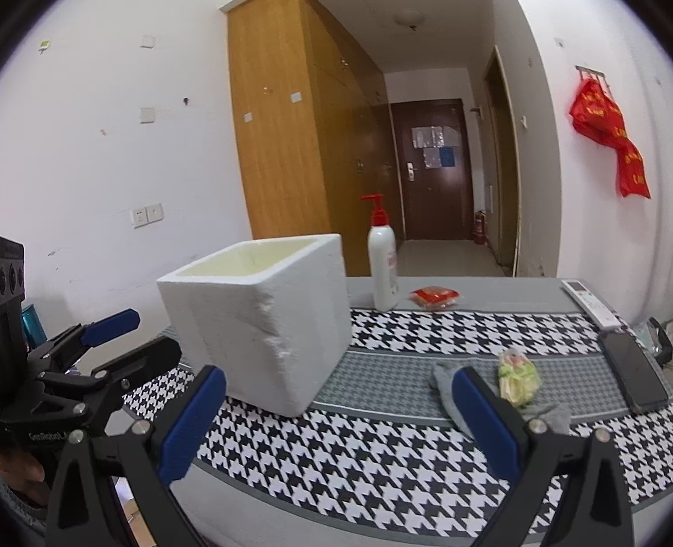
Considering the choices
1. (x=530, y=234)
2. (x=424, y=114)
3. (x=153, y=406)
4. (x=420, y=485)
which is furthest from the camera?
(x=424, y=114)

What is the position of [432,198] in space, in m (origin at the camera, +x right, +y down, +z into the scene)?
(1.351, -1.071, 3.605)

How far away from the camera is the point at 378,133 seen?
2.712 metres

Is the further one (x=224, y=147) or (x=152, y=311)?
(x=224, y=147)

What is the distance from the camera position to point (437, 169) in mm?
3433

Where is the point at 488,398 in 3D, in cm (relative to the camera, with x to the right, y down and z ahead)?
(5.4, 4.3, 7.8)

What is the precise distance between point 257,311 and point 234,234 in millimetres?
1557

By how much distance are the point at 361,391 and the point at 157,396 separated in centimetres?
29.8

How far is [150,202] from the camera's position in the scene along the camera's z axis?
1.073 m

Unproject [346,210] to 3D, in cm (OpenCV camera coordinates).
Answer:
(6.7, -42.8, 181.7)

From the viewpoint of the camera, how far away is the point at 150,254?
1.093 metres

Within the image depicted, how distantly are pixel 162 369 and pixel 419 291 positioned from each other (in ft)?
1.447

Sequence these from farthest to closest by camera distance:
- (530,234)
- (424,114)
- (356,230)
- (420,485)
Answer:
(424,114) > (356,230) > (530,234) > (420,485)

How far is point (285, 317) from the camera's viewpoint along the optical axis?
9.48 inches

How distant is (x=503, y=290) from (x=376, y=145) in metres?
2.522

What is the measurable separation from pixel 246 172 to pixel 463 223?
3.056 m

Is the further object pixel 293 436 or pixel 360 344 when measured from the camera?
pixel 360 344

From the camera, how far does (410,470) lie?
7.27 inches

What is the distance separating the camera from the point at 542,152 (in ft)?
3.555

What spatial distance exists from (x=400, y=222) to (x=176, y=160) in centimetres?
306.0

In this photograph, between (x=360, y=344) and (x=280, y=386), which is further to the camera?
(x=360, y=344)

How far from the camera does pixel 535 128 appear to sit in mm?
1100

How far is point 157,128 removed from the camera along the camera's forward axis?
3.399ft
